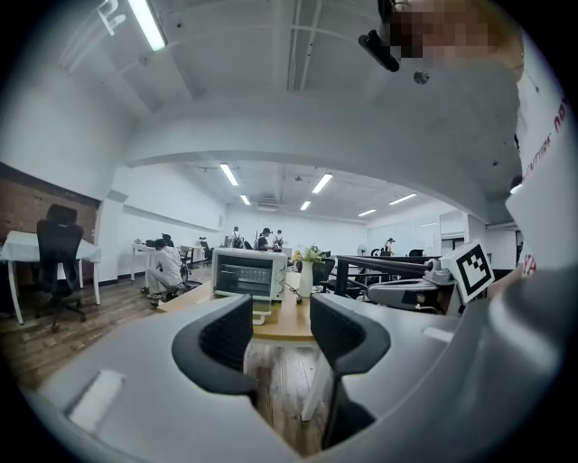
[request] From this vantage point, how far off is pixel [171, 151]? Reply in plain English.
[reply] The distance from the camera to pixel [171, 151] is 140 cm.
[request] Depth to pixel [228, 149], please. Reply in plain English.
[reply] Seen from the camera, pixel [228, 149] lies at a depth of 147 cm.
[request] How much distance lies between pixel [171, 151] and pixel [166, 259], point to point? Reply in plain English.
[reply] As the crow flies, pixel [171, 151] to pixel [166, 259] is 161 cm.
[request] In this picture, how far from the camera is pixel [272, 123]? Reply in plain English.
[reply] The camera sees pixel [272, 123] at a depth of 155 cm.
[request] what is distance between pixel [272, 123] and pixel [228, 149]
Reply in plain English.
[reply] The straight-line distance between pixel [272, 123] and pixel [228, 149] is 69 cm.
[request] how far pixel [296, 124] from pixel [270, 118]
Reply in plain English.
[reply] The segment joining pixel [296, 124] and pixel [270, 118] has a length of 37 cm.
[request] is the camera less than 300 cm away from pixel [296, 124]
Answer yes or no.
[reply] Yes.
